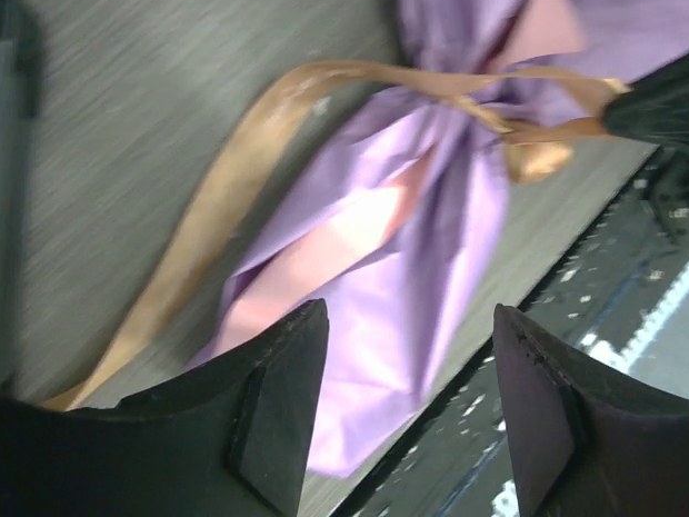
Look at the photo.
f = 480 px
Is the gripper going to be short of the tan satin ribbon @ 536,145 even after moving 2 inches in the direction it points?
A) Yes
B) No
A
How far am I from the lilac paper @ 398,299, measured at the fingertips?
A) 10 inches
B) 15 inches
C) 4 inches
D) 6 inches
C
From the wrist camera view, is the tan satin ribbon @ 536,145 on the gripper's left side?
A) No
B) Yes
A
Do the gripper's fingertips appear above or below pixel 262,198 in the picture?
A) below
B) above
A
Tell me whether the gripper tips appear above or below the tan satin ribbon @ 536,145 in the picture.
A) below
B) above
A
